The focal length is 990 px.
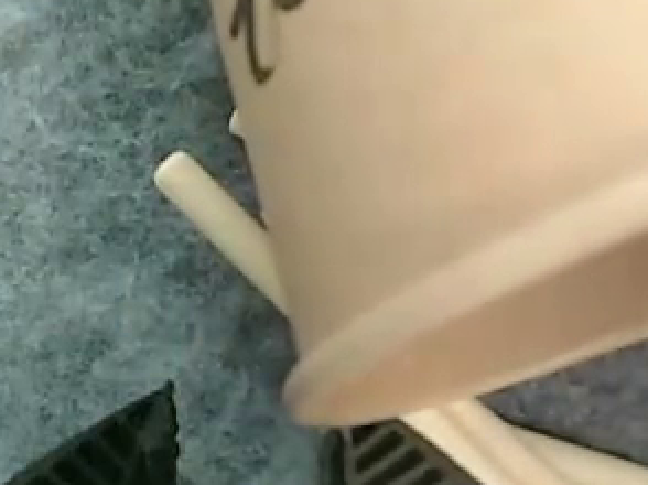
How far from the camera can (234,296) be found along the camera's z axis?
135 mm

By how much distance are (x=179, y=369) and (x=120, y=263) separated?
0.055ft

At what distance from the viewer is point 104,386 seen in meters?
0.13

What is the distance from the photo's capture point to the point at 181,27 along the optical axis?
0.453 ft

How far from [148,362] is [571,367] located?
55 millimetres

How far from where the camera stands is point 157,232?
0.445 feet

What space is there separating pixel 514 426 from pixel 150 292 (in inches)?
2.00

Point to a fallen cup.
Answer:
(534, 47)

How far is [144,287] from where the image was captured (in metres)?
0.14

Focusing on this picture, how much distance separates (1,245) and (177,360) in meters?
0.03

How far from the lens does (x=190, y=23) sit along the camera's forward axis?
13.8cm

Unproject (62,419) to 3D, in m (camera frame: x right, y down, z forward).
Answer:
(-0.036, 0.025, 0.134)

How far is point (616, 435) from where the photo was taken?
0.13 m

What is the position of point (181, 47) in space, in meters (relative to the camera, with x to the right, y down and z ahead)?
(-0.020, -0.027, 0.138)

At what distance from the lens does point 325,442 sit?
0.13 m
